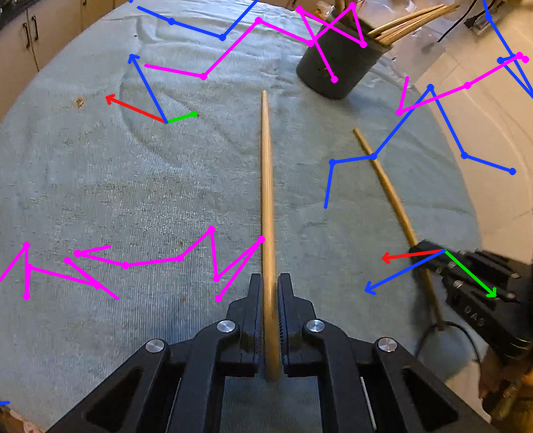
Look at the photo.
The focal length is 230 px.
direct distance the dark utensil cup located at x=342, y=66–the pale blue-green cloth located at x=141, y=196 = 232 mm
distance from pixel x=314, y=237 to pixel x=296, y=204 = 28 mm
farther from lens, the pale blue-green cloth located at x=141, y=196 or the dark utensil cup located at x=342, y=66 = The dark utensil cup
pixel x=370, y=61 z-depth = 193 mm
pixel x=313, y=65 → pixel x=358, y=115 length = 84 mm
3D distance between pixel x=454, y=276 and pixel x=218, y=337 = 170 mm
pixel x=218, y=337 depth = 71 mm
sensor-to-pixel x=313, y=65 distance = 222 mm
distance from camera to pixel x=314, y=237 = 163 mm
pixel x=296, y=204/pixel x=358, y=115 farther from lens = Pixel x=358, y=115
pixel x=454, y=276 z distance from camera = 129 mm
